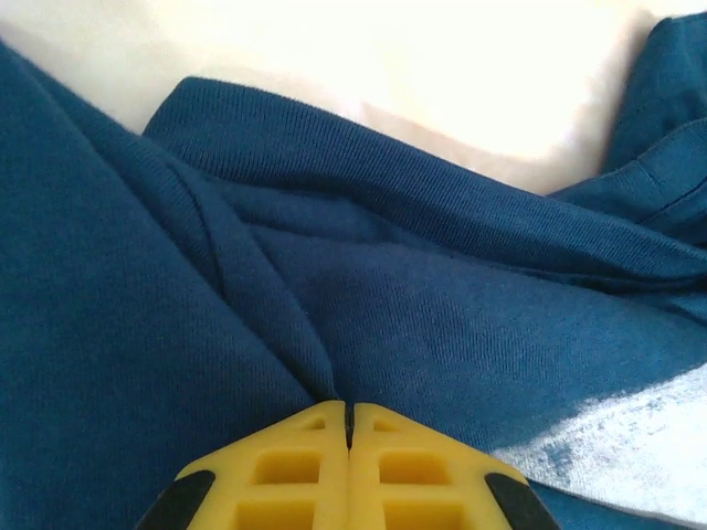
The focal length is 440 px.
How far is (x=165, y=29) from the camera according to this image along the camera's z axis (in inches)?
4.30

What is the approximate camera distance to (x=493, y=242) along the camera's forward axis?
117 mm

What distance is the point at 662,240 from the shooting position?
0.387ft

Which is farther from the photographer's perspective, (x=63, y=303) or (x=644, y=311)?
(x=644, y=311)

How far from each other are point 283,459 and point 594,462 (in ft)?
0.253

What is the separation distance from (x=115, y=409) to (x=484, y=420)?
77mm

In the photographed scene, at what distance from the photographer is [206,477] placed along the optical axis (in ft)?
0.205

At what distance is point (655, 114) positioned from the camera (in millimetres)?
148

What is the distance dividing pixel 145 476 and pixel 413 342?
6.1 centimetres

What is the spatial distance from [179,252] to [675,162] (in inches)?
5.41

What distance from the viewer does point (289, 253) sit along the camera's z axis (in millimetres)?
102

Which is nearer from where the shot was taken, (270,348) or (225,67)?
(270,348)

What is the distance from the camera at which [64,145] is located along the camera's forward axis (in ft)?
0.282

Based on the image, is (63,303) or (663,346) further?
(663,346)

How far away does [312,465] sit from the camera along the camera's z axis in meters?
0.071

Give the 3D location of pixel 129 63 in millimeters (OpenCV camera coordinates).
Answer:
(-54, -51, 107)

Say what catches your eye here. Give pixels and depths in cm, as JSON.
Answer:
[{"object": "navy cloth", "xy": [441, 331], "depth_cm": 9.6}]

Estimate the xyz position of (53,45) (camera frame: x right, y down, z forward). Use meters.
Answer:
(-0.069, -0.053, 0.101)
